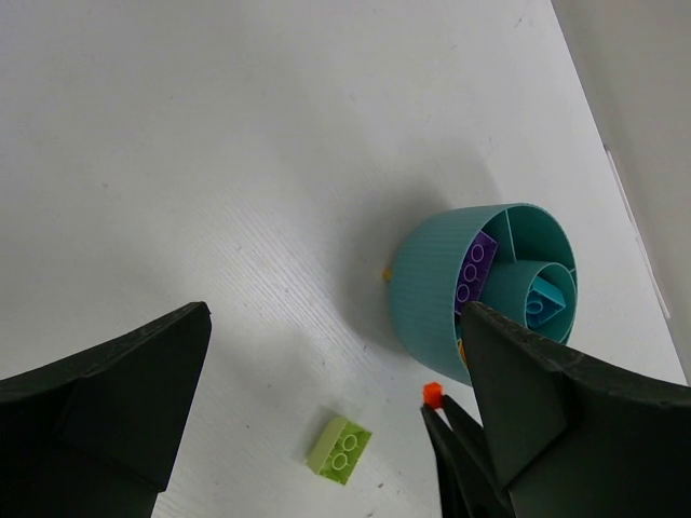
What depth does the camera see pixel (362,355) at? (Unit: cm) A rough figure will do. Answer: 36 cm
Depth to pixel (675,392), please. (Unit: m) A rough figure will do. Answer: 0.07 m
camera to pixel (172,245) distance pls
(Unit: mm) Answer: 278 mm
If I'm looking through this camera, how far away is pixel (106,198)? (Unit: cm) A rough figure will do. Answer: 26 cm
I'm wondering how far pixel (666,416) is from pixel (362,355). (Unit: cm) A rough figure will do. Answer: 32 cm
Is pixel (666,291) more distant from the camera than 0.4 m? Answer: Yep
